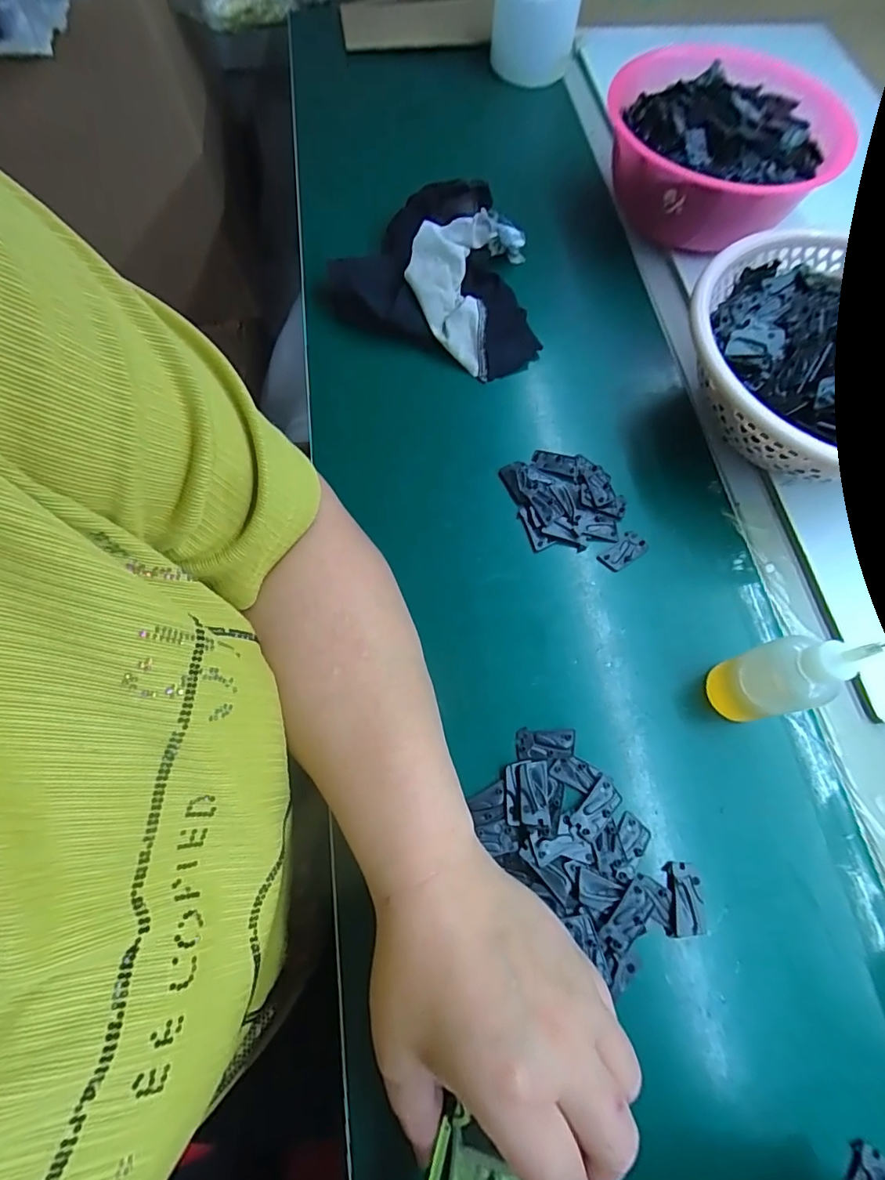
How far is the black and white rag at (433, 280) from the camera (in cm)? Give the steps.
Edges: (322, 294), (515, 296)
Actual size ≈ 15.9 cm
Apparent size = √((515 - 322)² + (296 - 294)²) = 193 px
Focal length ≈ 500 px
Distance = focal length · actual size / apparent size = 500 · 15.9 / 193 = 41.2 cm
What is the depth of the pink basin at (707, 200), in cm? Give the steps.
Edges: (612, 145), (857, 145)
Actual size ≈ 21.0 cm
Apparent size = 857 - 612 = 245 px
Distance = focal length · actual size / apparent size = 500 · 21.0 / 245 = 42.9 cm
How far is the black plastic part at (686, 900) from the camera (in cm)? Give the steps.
Edges: (682, 862), (685, 938)
Actual size ≈ 4.1 cm
Apparent size = √((685 - 682)² + (938 - 862)²) = 76 px
Distance = focal length · actual size / apparent size = 500 · 4.1 / 76 = 27.0 cm
